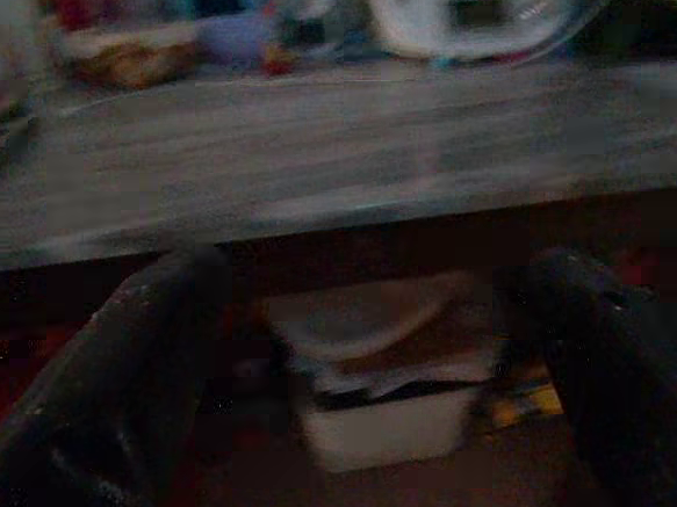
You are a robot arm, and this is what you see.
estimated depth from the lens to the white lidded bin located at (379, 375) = 0.72 m
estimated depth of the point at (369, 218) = 0.30 m
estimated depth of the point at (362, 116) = 0.47 m
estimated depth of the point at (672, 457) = 0.06 m
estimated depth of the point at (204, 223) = 0.30 m
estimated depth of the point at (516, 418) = 0.85 m
